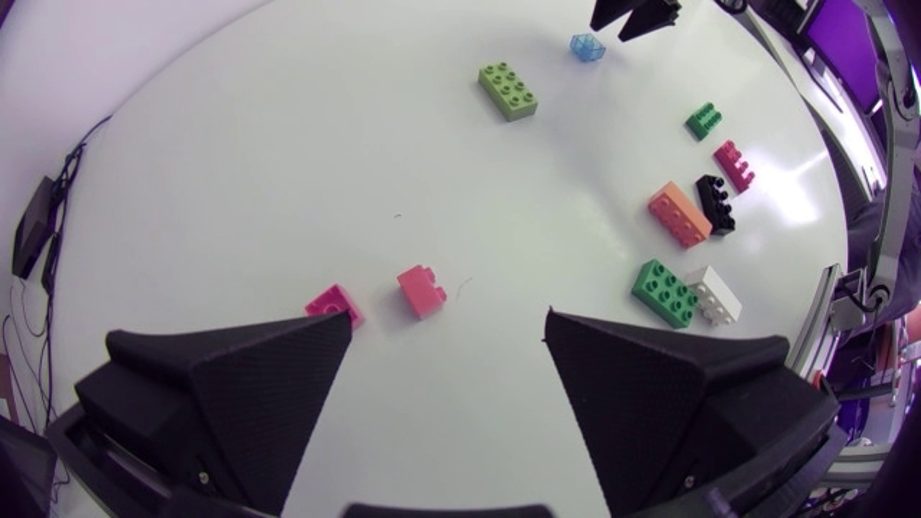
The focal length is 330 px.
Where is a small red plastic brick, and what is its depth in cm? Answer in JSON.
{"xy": [426, 297], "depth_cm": 21.4}
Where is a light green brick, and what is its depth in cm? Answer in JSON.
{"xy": [513, 98], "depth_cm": 28.3}
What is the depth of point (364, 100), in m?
0.31
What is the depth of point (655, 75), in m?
0.34
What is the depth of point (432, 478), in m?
0.20
